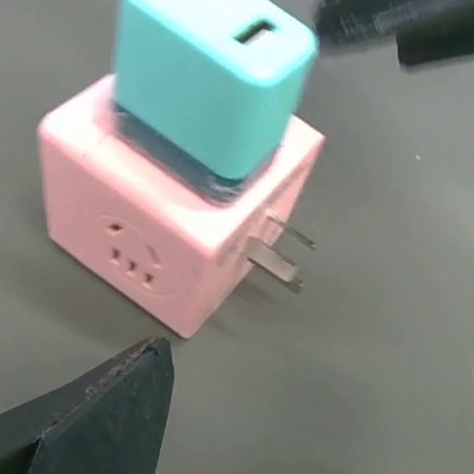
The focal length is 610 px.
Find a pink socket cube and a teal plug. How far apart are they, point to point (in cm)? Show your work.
Pink socket cube: at (173, 249), depth ≈ 16.6 cm
Teal plug: at (210, 61), depth ≈ 12.7 cm
Gap across the image ≈ 4.2 cm
Depth gap = 16.6 - 12.7 = 3.9 cm
Straight-line distance = √(gap across the image² + depth gap²) = √(4.2² + 3.9²) = 5.7 cm
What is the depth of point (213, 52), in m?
0.13
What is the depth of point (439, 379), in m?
0.23
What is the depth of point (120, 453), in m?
0.11
